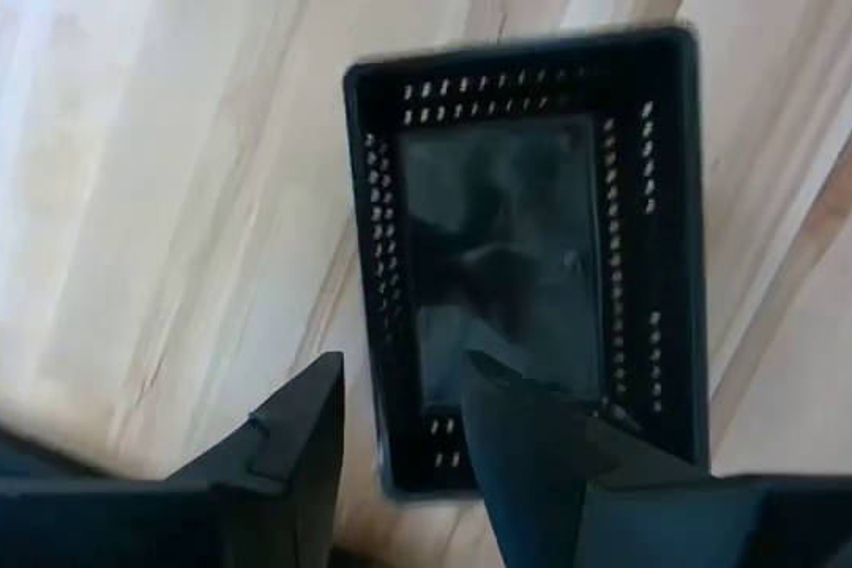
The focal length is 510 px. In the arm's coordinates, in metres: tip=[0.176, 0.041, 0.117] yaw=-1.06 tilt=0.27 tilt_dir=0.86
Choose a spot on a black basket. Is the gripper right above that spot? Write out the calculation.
Black basket: pixel (590, 97)
Where the gripper would land: (412, 303)
Error right in the image ≈ 0.073 m
Error up in the image ≈ 0.087 m
Image right, in the arm's axes = (cos(yaw), sin(yaw)) = (cos(-1.06), sin(-1.06)) = (0.489, -0.872)
Image up, in the arm's axes = (-sin(yaw), cos(yaw)) = (0.872, 0.489)
Move = error right × image right + error up × image up = 0.073 × (0.489, -0.872) + 0.087 × (0.872, 0.489) = (0.112, -0.021) m
New position = tip + move = (0.176, 0.041) + (0.112, -0.021) = (0.288, 0.020) m
Distance to move = √(0.112² + (-0.021)²) = 0.114 m
Lined up (within 0.02 m)? 0.114 ≥ 0.02, so no
